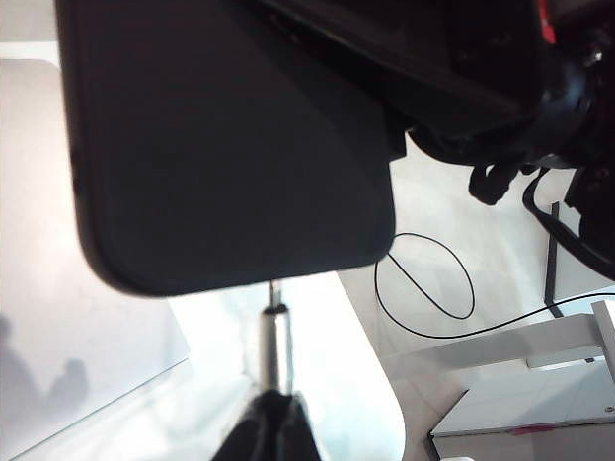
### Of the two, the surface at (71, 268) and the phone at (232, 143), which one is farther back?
the surface at (71, 268)

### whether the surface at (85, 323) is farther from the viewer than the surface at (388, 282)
no

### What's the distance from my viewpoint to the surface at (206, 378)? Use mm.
approx. 330 millimeters

